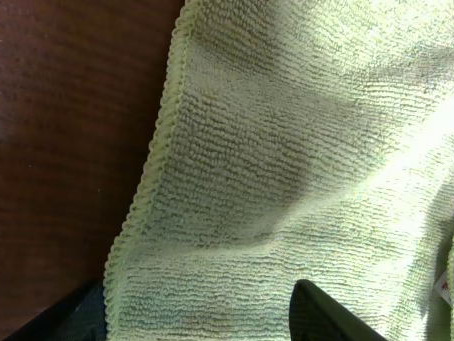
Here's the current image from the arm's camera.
Would moving right or moving left take the gripper away from the green cloth seen at x=332, y=144?

left

Pretend the robot grabs the white tag seen at x=441, y=286 and brings it to the green cloth seen at x=332, y=144. Does the gripper carry it left or right in the frame?

left

Suppose the gripper extends 63 mm forward. Do the fingertips end up short of the point level with the green cloth seen at x=332, y=144?

No.

